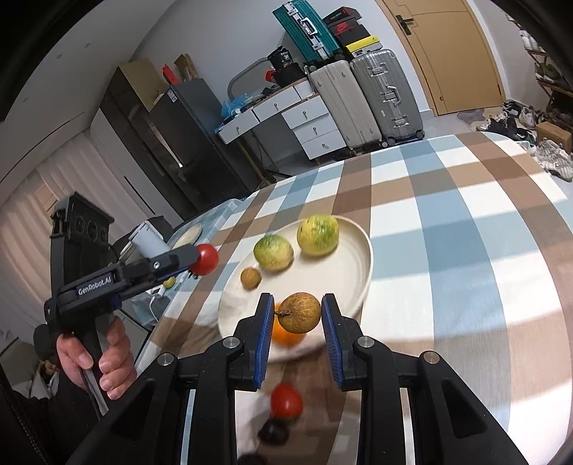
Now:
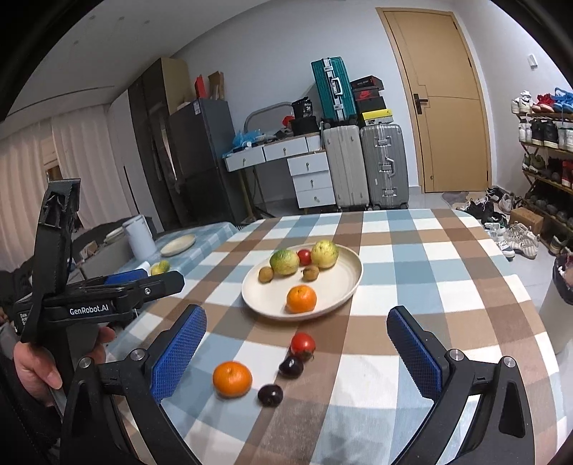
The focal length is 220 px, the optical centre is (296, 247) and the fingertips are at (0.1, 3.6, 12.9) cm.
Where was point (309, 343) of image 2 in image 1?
[292, 403]
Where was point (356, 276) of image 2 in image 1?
[365, 263]
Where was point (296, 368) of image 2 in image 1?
[277, 436]
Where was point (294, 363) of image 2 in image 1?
[275, 431]
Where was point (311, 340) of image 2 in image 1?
[297, 397]
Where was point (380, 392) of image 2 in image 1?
out of view
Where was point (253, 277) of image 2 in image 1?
[234, 285]
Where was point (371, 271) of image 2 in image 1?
[389, 250]
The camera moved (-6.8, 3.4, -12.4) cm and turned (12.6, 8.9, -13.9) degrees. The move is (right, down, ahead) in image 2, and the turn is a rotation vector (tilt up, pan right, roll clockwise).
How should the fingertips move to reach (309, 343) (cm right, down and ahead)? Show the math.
Match in image 1: (292, 403)
Lens distortion: too large to triangulate
Depth by eye ≈ 22.5 cm
Right of the camera ≈ 1.4 cm
Down from the camera ≈ 10.5 cm
From the fingertips = (right, down, depth) - fingertips = (1.4, 10.5, 22.5) - (0.1, 3.6, 12.9) = (1.3, 6.9, 9.6) cm
Would closing now pinch that exact spot? no
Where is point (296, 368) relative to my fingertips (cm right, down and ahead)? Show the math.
Match in image 1: (277, 436)
Lens distortion: too large to triangulate
Depth by eye ≈ 20.5 cm
Right of the camera ≈ 0.0 cm
Down from the camera ≈ 12.6 cm
From the fingertips = (right, down, depth) - fingertips = (0.0, 12.6, 20.5) - (0.1, 3.6, 12.9) = (-0.1, 9.0, 7.6) cm
Would closing now pinch that exact spot? no
